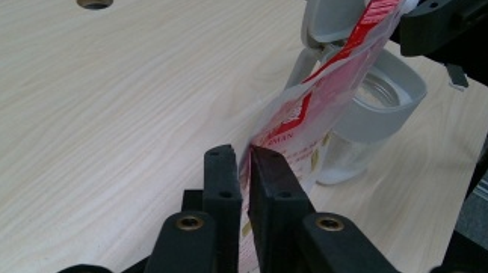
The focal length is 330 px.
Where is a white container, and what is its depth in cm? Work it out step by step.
Pixel: (390, 92)
Edges: (329, 184), (408, 66)
Span in the image = sqrt((408 - 329)^2 + (184 - 66)^2) = 142 px
Actual span: about 11.8 cm
Distance from the camera = focal length * actual span / span in the image = 330 * 11.8 / 142 = 27.4 cm
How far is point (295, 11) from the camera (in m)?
0.501
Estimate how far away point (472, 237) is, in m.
1.044
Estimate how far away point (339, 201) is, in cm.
30.8
